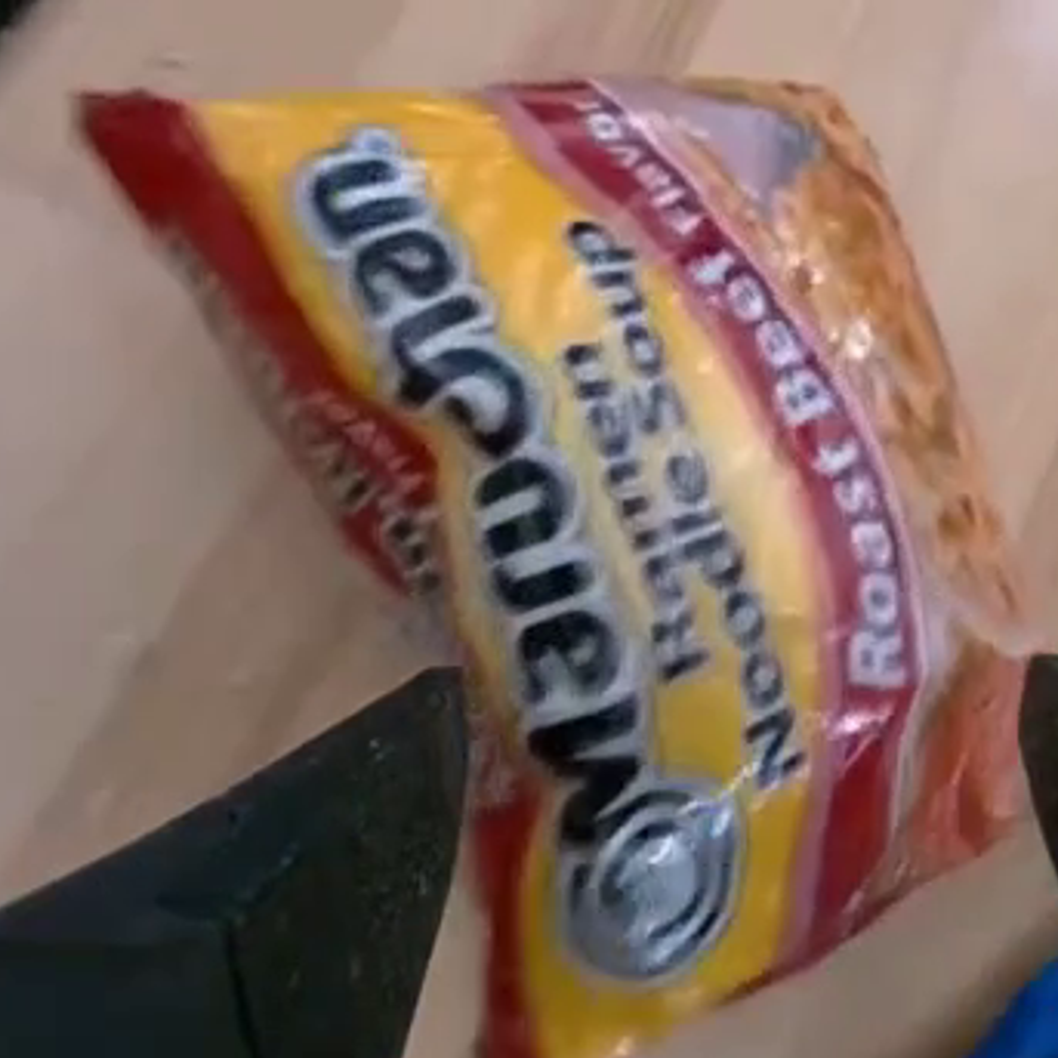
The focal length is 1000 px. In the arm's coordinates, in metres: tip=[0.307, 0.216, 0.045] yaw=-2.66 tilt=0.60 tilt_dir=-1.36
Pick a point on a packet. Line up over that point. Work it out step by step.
Packet: pixel (649, 556)
Going straight down, the gripper lands at: (734, 725)
Error right in the picture ≈ -0.010 m
Error up in the picture ≈ 0.018 m
Picture right, in the arm's axes = (cos(yaw), sin(yaw)) = (cos(-2.66), sin(-2.66)) = (-0.886, -0.463)
Picture up, in the arm's axes = (-sin(yaw), cos(yaw)) = (0.463, -0.886)
Move = error right · picture right + error up · picture up = -0.010 · (-0.886, -0.463) + 0.018 · (0.463, -0.886) = (0.017, -0.011) m
Target = tip + move = (0.307, 0.216) + (0.017, -0.011) = (0.324, 0.205) m
Length of the move = √(0.017² + (-0.011)²) = 0.02025 m
Lined up before the move (within 0.02 m)? 0.02025 ≥ 0.02, so no
